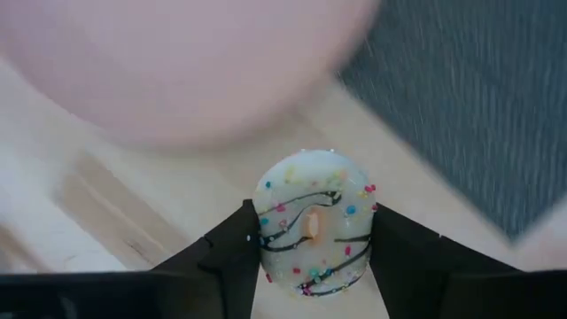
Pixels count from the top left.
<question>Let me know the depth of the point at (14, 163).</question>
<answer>6.6 in</answer>
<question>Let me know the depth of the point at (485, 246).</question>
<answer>5.8 in</answer>
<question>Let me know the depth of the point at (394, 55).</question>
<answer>5.7 in</answer>
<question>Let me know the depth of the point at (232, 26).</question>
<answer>5.7 in</answer>
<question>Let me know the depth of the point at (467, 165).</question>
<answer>5.7 in</answer>
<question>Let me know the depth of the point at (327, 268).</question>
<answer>3.6 in</answer>
